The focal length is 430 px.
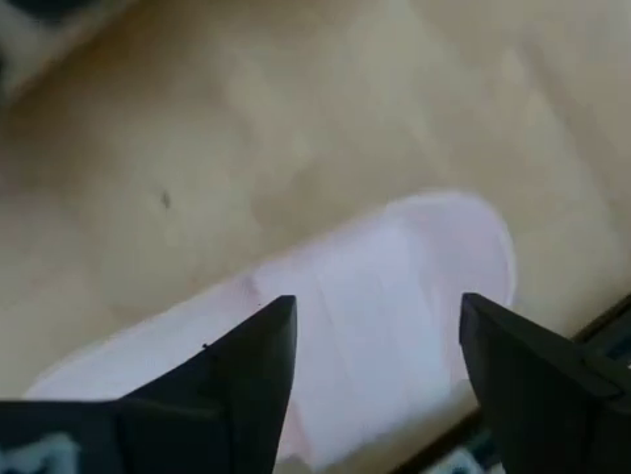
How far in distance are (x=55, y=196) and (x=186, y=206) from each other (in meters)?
0.070

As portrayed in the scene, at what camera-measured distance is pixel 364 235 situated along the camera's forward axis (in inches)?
8.97

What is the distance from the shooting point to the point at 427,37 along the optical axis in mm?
234

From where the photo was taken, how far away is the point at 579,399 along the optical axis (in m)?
0.059

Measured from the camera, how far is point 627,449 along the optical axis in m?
0.050

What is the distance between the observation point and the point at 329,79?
234 mm

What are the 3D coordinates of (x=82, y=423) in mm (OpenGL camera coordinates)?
(-19, -15, -36)

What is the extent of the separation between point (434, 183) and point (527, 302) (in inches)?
3.29

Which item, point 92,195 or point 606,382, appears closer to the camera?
point 606,382

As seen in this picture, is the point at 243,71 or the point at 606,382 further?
the point at 243,71

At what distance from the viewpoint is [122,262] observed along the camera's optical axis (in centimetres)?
23.2

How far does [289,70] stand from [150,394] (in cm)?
20.8

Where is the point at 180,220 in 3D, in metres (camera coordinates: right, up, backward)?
(-0.072, 0.009, -0.232)

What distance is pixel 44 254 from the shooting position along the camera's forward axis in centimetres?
23.3

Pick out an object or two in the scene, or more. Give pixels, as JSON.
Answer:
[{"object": "pink slide", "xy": [347, 316]}]

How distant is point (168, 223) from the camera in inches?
9.15

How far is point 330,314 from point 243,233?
2.53 inches

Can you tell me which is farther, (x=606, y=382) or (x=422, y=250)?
(x=422, y=250)
